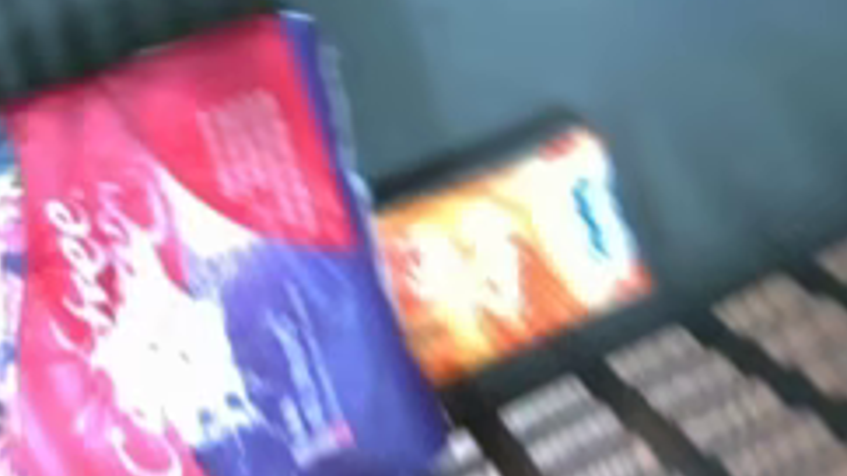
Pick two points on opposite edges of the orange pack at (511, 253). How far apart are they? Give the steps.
True size ≈ 5.3 cm
Edges: (473, 170), (549, 335)
Size in the image = √((549 - 473)² + (335 - 170)²) = 182 px
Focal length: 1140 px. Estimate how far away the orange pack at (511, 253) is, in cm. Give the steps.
Distance = focal length × true size / size in the image = 1140 × 5.3 / 182 = 33.2 cm
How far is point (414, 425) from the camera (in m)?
0.297
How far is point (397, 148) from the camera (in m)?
0.351
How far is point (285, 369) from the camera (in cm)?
28.9
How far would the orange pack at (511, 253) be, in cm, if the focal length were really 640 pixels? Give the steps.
Distance = focal length × true size / size in the image = 640 × 5.3 / 182 = 18.6 cm
